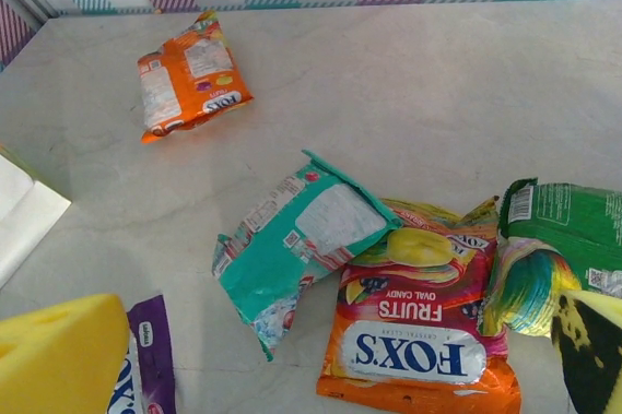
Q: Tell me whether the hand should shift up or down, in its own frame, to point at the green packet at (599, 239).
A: down
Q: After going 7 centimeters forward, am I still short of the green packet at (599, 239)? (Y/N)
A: Y
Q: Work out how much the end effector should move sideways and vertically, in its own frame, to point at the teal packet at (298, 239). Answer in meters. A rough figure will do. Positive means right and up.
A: (-0.03, -0.13)
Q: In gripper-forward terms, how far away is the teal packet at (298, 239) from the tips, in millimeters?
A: 199
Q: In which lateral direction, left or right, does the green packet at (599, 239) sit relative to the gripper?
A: right
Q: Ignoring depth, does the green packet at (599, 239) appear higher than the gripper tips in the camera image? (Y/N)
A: Y
